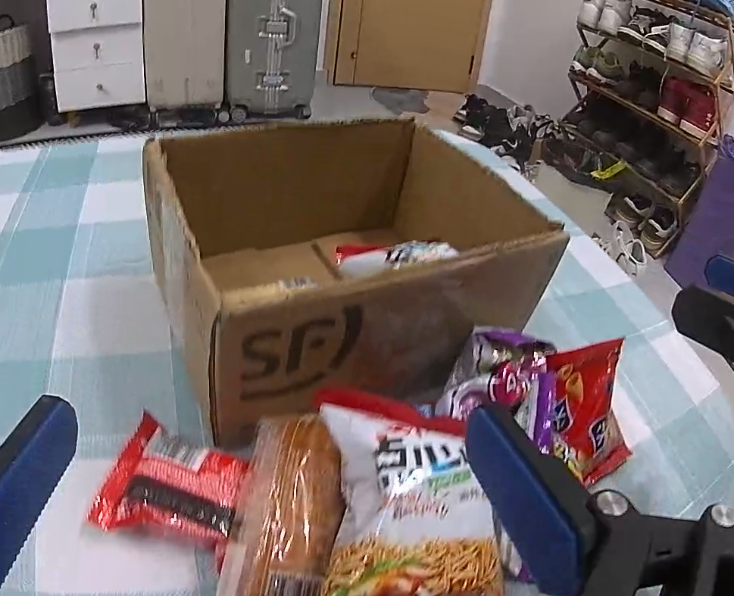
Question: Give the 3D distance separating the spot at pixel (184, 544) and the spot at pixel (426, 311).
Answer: 19.1cm

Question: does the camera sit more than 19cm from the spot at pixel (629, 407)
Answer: yes

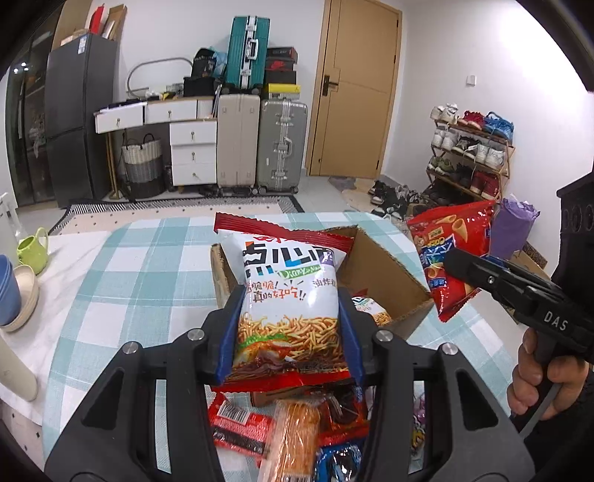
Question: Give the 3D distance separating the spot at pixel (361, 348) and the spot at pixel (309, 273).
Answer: 4.7cm

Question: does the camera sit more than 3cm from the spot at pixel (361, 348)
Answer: yes

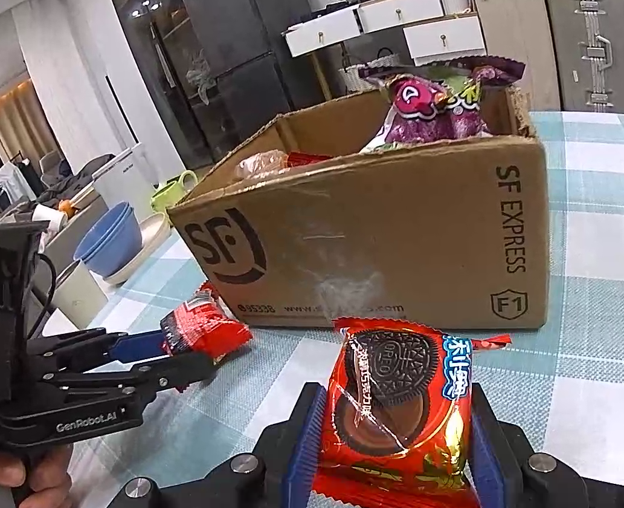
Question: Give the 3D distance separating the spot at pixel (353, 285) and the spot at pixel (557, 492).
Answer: 15.8cm

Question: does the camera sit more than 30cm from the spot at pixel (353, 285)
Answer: no

